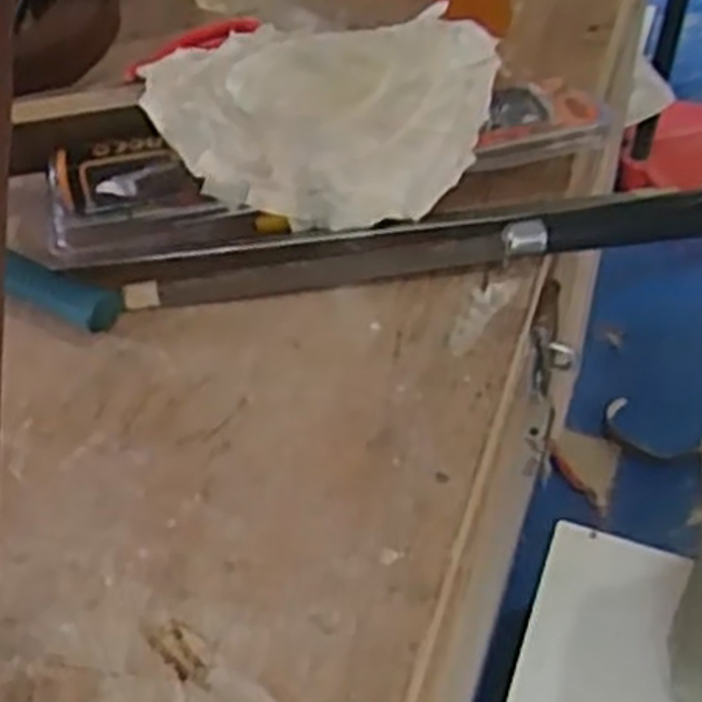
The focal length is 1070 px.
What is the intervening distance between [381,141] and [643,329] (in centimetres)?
98.9

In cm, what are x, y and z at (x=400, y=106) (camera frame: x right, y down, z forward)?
(2.6, -13.0, 56.7)

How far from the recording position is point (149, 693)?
0.42m

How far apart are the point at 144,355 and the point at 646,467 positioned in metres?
0.96

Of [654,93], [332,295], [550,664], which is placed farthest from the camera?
[654,93]

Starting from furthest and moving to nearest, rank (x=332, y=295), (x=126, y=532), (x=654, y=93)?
(x=654, y=93) > (x=332, y=295) > (x=126, y=532)

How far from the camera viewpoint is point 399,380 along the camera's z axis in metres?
0.51

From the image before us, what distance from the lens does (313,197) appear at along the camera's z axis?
0.57 meters

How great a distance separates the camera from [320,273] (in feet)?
1.82

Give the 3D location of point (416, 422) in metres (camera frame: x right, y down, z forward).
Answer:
(0.030, 0.033, 0.500)

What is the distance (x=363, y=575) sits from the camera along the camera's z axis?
0.45 metres

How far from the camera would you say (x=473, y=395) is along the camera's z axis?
506mm

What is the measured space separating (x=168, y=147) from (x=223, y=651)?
0.874ft

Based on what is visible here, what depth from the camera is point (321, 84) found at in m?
0.56

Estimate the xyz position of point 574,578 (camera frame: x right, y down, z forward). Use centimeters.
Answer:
(22.3, 22.8, 108.0)

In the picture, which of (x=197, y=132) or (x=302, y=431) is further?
(x=197, y=132)

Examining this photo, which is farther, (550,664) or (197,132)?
(550,664)

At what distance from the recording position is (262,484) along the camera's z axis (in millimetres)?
482

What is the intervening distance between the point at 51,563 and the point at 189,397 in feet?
0.33

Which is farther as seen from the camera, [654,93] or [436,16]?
[654,93]

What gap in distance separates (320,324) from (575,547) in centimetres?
64.3

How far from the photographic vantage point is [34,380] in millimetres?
513

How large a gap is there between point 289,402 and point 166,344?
0.07 m
